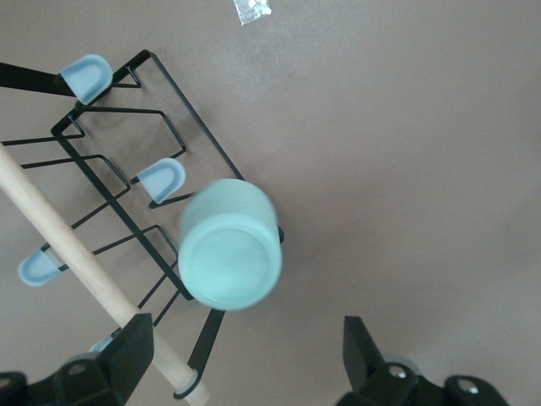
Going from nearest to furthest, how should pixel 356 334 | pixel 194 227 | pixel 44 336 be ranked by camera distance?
pixel 356 334, pixel 194 227, pixel 44 336

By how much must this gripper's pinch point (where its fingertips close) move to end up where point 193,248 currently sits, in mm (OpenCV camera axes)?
(-38, -33, 37)

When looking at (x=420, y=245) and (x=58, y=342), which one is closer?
(x=420, y=245)

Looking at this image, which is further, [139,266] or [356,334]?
[139,266]

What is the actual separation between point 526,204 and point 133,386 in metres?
0.37

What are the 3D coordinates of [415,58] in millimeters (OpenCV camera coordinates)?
(131, -134, 299)

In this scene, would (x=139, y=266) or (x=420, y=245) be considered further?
(x=139, y=266)

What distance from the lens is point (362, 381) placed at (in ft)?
0.38

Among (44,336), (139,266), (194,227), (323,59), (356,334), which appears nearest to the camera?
(356,334)

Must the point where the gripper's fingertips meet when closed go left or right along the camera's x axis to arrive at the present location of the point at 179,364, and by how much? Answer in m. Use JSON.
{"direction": "left", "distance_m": 0.043}

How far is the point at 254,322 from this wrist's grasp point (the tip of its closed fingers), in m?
0.23

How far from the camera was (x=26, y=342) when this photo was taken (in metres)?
0.40

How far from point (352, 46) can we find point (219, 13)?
0.415 ft

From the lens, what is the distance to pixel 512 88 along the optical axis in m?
0.30

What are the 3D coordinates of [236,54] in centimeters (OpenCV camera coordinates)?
(-3.4, -14.1, 30.7)

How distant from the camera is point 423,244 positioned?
0.34m

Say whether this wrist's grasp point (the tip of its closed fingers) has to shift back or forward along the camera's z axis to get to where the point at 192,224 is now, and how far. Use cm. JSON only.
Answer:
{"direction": "forward", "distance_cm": 4.7}

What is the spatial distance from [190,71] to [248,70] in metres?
0.06

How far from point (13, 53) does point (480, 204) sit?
0.49m

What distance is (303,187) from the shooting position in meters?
0.33

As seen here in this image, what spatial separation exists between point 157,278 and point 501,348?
1.301 ft

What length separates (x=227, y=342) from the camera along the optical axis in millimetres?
384

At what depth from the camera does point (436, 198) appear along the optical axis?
32.9 centimetres

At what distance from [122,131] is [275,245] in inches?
8.72

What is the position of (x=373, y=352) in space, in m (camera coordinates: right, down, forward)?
(0.036, 0.053, 0.117)

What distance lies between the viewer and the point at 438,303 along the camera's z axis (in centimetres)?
35.7

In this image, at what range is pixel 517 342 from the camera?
0.36m
